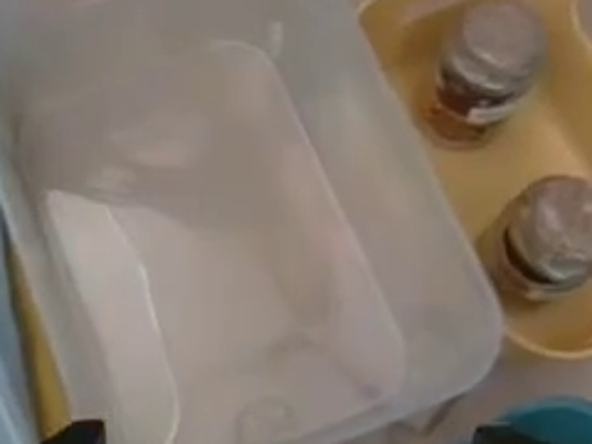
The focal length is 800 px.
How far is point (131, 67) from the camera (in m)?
0.356
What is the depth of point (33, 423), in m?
0.318
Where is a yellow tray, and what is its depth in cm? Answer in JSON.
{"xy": [575, 131], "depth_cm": 33.9}
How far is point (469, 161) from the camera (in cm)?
34.3
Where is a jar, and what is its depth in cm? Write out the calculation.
Location: (494, 45)
Edges: (437, 137), (527, 7)
Span in the image = √((527 − 437)² + (137 − 7)²) = 158 px
Real span ≈ 6.1 cm
Distance from the camera = focal length × real span ÷ span in the image = 800 × 6.1 ÷ 158 = 30.9 cm
